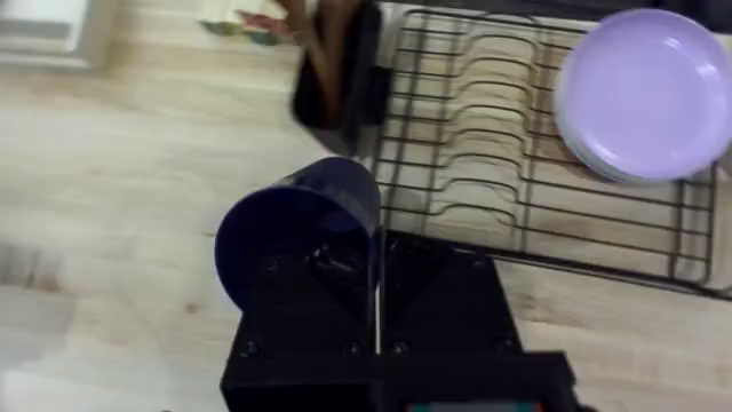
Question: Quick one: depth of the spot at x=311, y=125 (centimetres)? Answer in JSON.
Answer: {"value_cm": 40.6}

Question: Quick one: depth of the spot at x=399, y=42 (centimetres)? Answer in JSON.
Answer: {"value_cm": 51.1}

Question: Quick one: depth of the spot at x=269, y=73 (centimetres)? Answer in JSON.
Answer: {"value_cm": 51.9}

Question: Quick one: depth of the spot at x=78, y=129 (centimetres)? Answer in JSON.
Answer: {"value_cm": 52.1}

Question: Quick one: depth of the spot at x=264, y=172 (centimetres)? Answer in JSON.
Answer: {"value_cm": 50.0}

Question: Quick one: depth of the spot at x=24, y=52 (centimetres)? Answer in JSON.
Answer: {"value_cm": 52.7}

